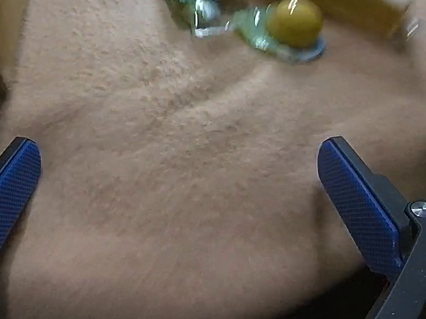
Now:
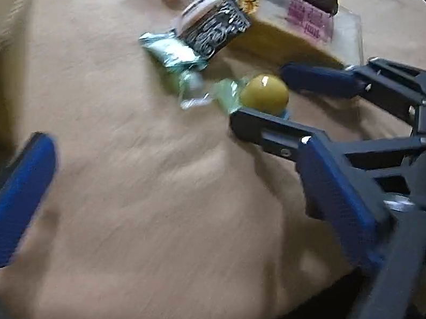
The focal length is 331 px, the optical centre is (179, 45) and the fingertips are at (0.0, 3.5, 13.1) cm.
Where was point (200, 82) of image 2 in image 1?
[217, 11]
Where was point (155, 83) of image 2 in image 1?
[167, 16]
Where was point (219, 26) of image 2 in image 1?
out of view
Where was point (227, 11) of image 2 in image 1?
out of view
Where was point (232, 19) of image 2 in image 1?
out of view
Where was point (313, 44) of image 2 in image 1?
out of view
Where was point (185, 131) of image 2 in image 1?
[200, 65]
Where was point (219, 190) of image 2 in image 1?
[242, 131]
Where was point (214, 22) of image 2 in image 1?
out of view
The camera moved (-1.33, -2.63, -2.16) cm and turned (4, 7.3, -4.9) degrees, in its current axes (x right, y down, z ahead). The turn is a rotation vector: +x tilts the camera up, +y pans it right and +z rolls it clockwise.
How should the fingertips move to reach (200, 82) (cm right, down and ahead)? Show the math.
Same point in image 1: (217, 11)
Lens distortion: small
With the camera's turn undone = (217, 11) rotated by (-4, -7.3, 4.9) degrees = (176, 36)
Disparity in y = 36 − 82 = -46 px
Pixels from centre = 36 − 45 = -9 px
Depth = (focal length × move down − pixels from centre × move ahead) / disparity = (331 × (-2.63) − (-9) × (-2.16)) / (-46) = (-870.53 − 19.44) / (-46) = -889.97 / (-46) = 19.3 cm
Right of the camera = (x − centre x) × depth / focal length = (200 − 179) × 19.3 / 331 = 1.2 cm
Down from the camera = (y − centre y) × depth / focal length = (82 − 45) × 19.3 / 331 = 2.2 cm
From the fingertips = (right, down, depth) − fingertips = (1.2, 2.2, 19.3) − (0.0, 3.5, 13.1) = (1.2, -1.3, 6.2) cm
Between the fingers? no
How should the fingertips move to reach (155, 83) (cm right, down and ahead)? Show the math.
Same point in image 1: (167, 16)
Lens distortion: small
With the camera's turn undone = (167, 16) rotated by (-4, -7.3, 4.9) degrees = (126, 36)
Disparity in y = 36 − 83 = -47 px
Pixels from centre = 36 − 45 = -9 px
Depth = (focal length × move down − pixels from centre × move ahead) / disparity = (331 × (-2.63) − (-9) × (-2.16)) / (-47) = (-870.53 − 19.44) / (-47) = -889.97 / (-47) = 18.9 cm
Right of the camera = (x − centre x) × depth / focal length = (155 − 179) × 18.9 / 331 = -1.4 cm
Down from the camera = (y − centre y) × depth / focal length = (83 − 45) × 18.9 / 331 = 2.2 cm
From the fingertips = (right, down, depth) − fingertips = (-1.4, 2.2, 18.9) − (0.0, 3.5, 13.1) = (-1.4, -1.3, 5.8) cm
Between the fingers? no
